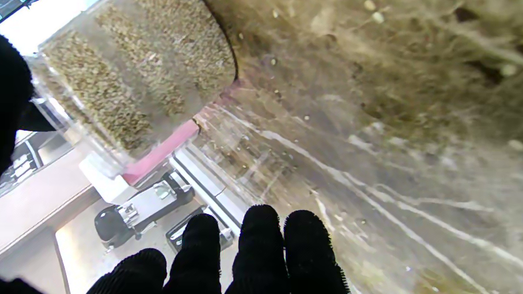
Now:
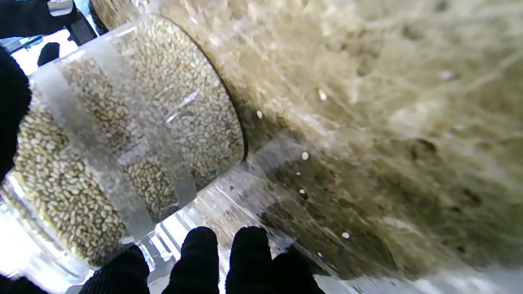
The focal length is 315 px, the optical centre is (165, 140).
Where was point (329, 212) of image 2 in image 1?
[295, 102]
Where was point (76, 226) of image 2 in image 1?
[119, 126]
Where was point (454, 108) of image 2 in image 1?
[338, 11]
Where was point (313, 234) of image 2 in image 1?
[289, 125]
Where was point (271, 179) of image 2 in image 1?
[257, 87]
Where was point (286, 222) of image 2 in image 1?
[271, 121]
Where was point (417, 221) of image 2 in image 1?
[339, 91]
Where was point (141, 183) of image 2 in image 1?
[160, 94]
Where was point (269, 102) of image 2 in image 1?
[246, 25]
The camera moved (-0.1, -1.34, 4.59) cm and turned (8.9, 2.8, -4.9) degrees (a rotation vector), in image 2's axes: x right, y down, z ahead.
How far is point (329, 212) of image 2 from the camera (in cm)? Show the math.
Same point in image 1: (295, 102)
Lens distortion: small
With the camera's turn undone = (295, 102) rotated by (-8.9, -2.8, 4.9) degrees = (277, 162)
Parallax in x = 277 - 329 = -52 px
Pixels from centre = 277 - 165 = 112 px
Depth = (focal length × move right - pixels from centre × move ahead) / parallax = (315 × (-0.1) - 112 × 4.59) / (-52) = (-31.5 - 514.08) / (-52) = -545.58 / (-52) = 10.5 cm
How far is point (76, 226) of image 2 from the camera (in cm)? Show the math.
Same point in image 1: (119, 126)
Lens distortion: small
With the camera's turn undone = (119, 126) rotated by (-8.9, -2.8, 4.9) degrees = (102, 171)
Parallax in y = 171 - 226 = -55 px
Pixels from centre = 171 - 140 = 31 px
Depth = (focal length × move down - pixels from centre × move ahead) / parallax = (315 × (-1.34) - 31 × 4.59) / (-55) = (-422.1 - 142.29) / (-55) = -564.39 / (-55) = 10.3 cm
